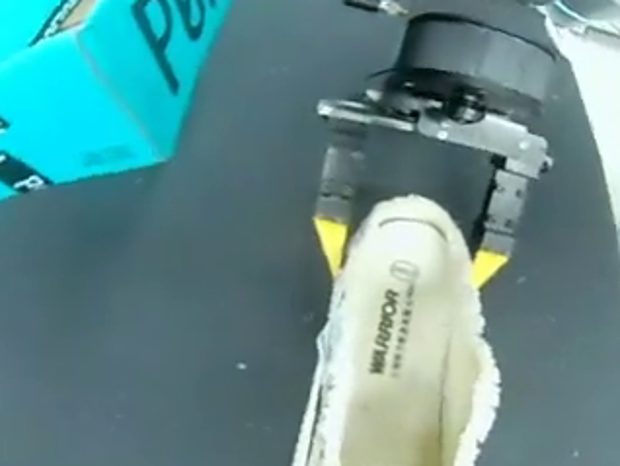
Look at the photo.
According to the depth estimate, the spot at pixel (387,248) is 9.7 inches from the camera.
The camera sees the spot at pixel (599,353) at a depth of 9.5 inches.
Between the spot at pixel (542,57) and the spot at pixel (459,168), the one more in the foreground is the spot at pixel (542,57).
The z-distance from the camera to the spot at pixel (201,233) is 11.8 inches.
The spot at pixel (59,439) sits 9.9 inches from the camera.
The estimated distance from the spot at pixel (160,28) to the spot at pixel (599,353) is 16.4 inches.
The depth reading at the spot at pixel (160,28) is 11.0 inches.
